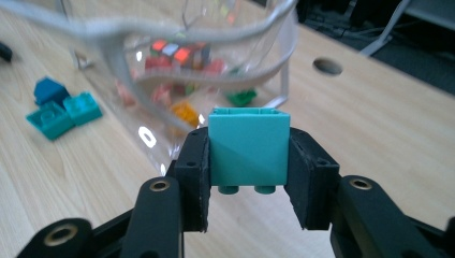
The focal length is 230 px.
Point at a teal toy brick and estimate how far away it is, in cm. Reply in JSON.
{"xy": [50, 120], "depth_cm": 25.7}
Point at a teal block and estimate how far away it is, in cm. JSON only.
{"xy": [81, 105], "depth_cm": 27.8}
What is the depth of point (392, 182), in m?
0.261
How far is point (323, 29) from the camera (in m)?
1.781
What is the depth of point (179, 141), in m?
0.277
